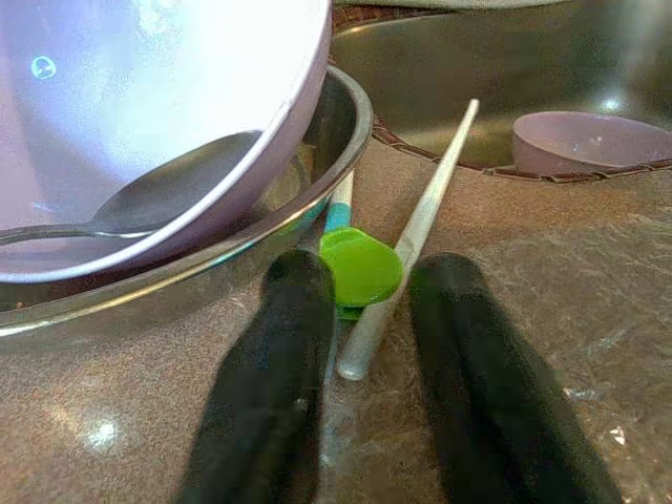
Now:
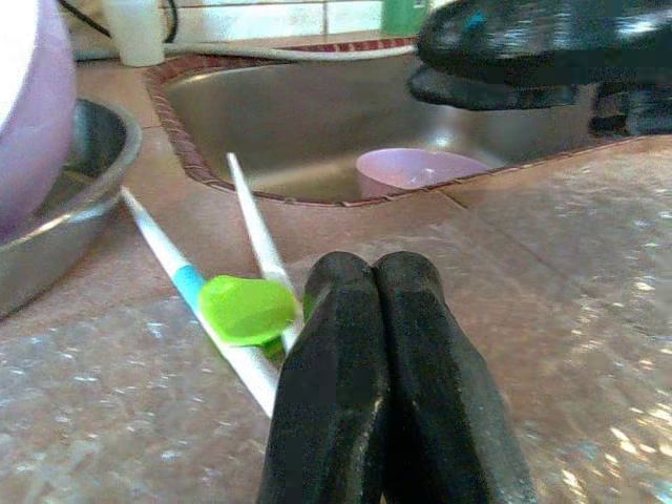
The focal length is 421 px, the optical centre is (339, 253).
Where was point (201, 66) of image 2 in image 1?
[356, 18]
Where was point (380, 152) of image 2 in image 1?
[538, 115]
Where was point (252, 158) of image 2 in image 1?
[397, 116]
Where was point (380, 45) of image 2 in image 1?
out of view
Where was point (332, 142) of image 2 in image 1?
[481, 101]
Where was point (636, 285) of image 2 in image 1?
out of view
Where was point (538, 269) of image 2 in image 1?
out of view
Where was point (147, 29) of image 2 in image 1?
out of view
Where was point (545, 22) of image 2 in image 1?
out of view
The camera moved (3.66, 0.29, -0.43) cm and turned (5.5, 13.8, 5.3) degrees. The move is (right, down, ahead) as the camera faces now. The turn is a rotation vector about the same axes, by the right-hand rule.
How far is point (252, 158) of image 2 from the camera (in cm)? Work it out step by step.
In image 1: (397, 116)
Lens distortion: small
Corrected for the turn = (397, 116) rotated by (-5.5, -13.8, -5.3) degrees = (284, 160)
Shift in x = 284 - 252 = 32 px
Pixels from centre = 284 - 339 = -55 px
Depth = (focal length * move right - pixels from centre * move ahead) / shift = (421 * 3.66 - (-55) * (-0.43)) / 32 = (1540.86 - 23.65) / 32 = 1517.21 / 32 = 47.4 cm
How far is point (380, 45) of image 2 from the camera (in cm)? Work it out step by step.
In image 1: out of view, so can't triangulate
Estimated depth ~ 49.6 cm
